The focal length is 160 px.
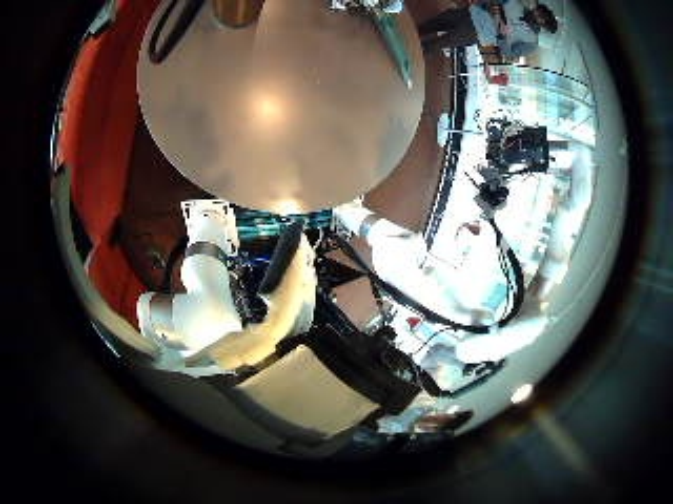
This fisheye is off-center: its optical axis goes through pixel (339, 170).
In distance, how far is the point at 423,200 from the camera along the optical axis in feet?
8.277

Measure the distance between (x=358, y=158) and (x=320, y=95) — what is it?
207 mm

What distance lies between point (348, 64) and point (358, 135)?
0.200 metres

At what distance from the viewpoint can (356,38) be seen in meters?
0.365

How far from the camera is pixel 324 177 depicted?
41.7cm

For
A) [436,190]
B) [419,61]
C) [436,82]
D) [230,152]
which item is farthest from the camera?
[436,190]

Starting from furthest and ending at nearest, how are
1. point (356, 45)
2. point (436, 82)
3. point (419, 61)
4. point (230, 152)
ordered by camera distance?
point (436, 82) > point (419, 61) > point (356, 45) > point (230, 152)

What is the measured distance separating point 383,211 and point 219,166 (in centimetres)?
188.0

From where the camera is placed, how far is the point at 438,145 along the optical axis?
95.37 inches

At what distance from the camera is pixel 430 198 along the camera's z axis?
2.677 metres

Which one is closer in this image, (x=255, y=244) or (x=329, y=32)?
(x=329, y=32)

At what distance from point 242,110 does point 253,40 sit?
0.500ft

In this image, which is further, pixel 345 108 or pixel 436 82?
pixel 436 82

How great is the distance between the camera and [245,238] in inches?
15.83

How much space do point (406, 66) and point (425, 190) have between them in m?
2.478

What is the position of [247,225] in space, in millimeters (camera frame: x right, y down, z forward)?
(-262, 156, 399)

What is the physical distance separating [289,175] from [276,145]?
0.245ft

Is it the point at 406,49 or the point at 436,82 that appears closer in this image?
the point at 406,49

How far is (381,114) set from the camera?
18.83 inches

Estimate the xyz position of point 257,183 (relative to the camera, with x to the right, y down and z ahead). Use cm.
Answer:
(-17.8, 2.8, 32.4)

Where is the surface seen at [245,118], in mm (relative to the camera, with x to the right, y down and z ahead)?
(-188, -105, 280)

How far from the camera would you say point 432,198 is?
2746 millimetres

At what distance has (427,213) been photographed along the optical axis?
2.812 metres
